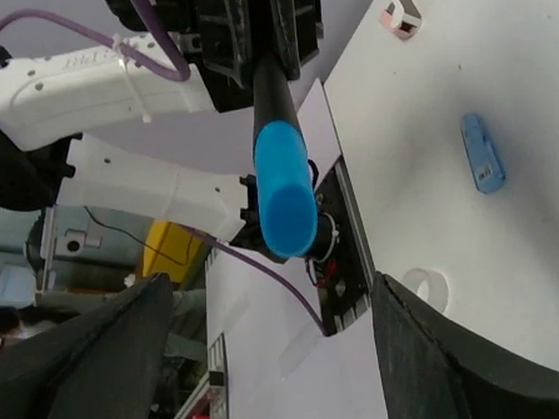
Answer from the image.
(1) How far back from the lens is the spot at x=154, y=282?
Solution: 13.3 centimeters
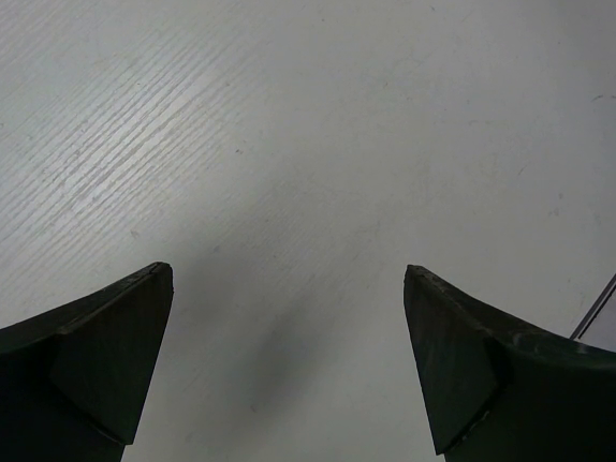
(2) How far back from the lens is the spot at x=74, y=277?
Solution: 26.7 centimeters
